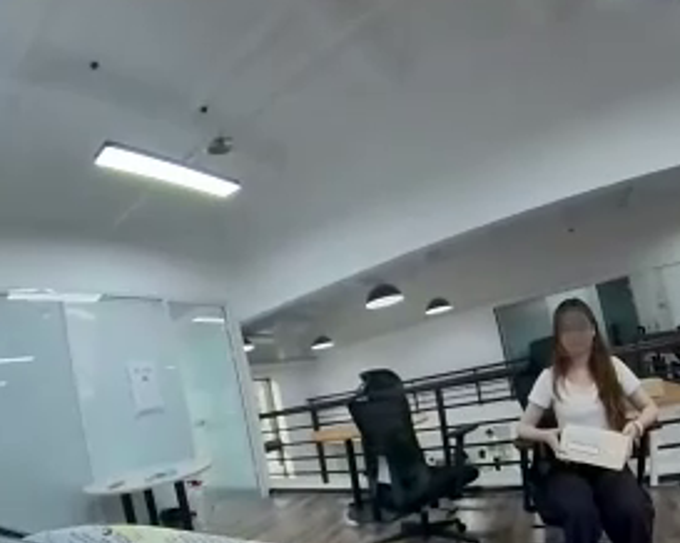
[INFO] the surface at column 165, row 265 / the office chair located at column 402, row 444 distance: 9.8 ft
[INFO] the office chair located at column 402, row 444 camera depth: 6.3 ft
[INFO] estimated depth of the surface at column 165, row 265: 12.3 ft
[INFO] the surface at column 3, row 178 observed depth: 8.0 ft
